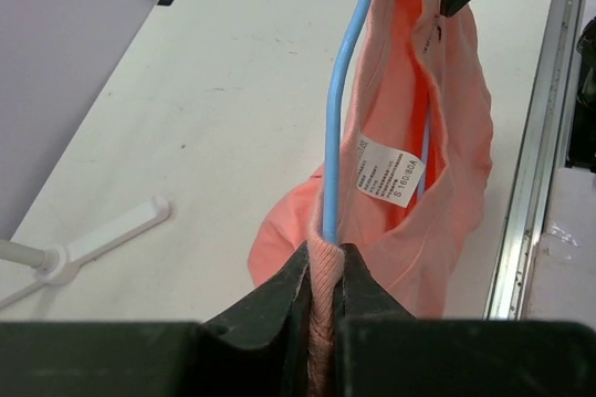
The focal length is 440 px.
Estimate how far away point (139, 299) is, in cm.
58.2
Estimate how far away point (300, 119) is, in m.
0.645
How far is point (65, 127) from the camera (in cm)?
72.3
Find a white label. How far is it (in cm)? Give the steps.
Pixel: (389, 174)
Edges: (375, 197), (394, 149)
Span in pixels = sqrt((394 - 375)^2 + (197 - 149)^2) = 52 px
True span: about 2.3 cm
Distance = focal length * true span / span in pixels = 440 * 2.3 / 52 = 19.5 cm
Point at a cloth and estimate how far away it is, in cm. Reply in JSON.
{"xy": [418, 61], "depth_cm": 21.7}
